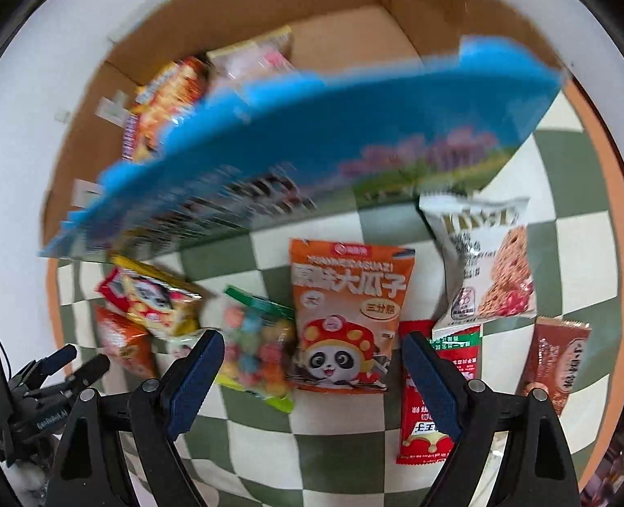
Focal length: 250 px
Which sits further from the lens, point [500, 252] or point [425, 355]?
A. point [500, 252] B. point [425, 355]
A
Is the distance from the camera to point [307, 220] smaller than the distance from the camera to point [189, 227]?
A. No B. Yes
A
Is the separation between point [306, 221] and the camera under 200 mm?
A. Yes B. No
A
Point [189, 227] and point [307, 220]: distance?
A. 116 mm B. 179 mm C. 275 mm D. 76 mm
D
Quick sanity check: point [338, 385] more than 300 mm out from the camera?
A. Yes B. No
B
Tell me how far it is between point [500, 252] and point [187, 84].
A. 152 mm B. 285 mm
B
